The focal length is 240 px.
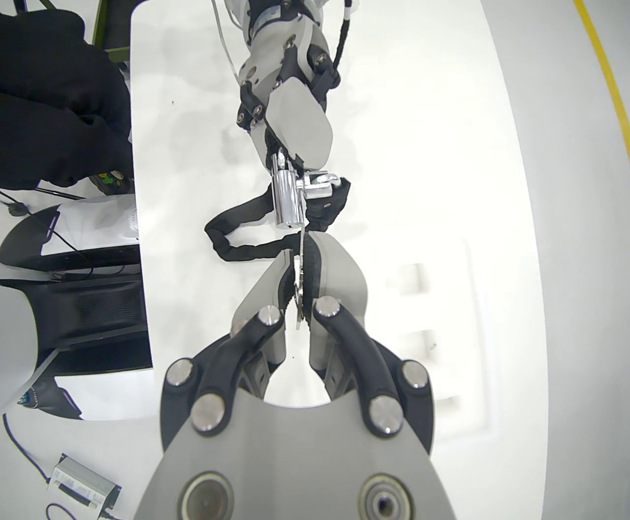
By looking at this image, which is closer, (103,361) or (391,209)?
(391,209)

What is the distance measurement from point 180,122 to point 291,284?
1.200 ft

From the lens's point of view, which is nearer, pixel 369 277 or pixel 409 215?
pixel 369 277

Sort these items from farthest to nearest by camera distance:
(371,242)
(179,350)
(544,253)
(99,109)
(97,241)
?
(97,241) > (99,109) > (544,253) > (179,350) > (371,242)

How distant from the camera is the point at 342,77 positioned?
0.350m

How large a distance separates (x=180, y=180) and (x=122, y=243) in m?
0.351

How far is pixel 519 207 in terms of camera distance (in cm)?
34.4

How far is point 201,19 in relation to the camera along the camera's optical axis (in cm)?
35.5

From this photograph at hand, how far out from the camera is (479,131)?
347 mm

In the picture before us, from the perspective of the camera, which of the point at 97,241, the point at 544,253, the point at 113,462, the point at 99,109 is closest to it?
the point at 544,253

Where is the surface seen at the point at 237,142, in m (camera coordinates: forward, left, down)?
(0.348, 0.100, -0.162)

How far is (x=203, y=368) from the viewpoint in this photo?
0.075 meters

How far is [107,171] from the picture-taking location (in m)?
0.562

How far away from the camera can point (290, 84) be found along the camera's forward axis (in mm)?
143

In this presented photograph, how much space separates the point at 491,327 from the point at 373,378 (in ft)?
1.112

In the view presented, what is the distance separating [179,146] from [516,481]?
2.479 ft

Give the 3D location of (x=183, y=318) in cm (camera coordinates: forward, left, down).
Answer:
(34.0, 17.7, 9.8)

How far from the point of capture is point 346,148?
13.61 inches

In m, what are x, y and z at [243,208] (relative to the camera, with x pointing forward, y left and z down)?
(0.334, 0.087, -0.060)

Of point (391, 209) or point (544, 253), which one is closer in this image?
point (391, 209)

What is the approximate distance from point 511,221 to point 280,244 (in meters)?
0.356

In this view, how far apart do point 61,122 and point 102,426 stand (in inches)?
42.93

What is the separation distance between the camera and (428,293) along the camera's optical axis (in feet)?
1.011
